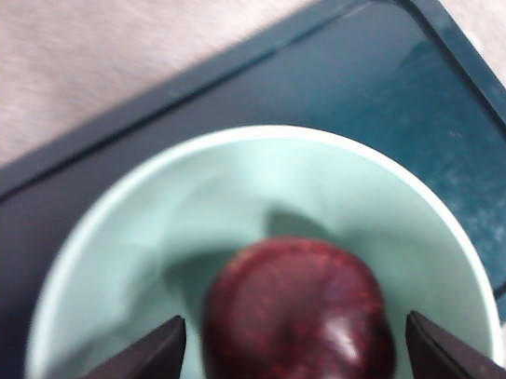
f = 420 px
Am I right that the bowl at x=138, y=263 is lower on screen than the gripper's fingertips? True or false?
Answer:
False.
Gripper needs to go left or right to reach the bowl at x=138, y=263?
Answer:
Left.
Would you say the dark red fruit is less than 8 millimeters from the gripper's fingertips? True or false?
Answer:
False.
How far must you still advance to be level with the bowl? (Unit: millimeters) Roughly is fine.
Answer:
Approx. 19 millimeters.
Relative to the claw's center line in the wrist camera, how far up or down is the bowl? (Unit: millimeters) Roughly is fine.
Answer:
11 millimeters up.
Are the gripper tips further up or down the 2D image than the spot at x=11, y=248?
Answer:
Down.
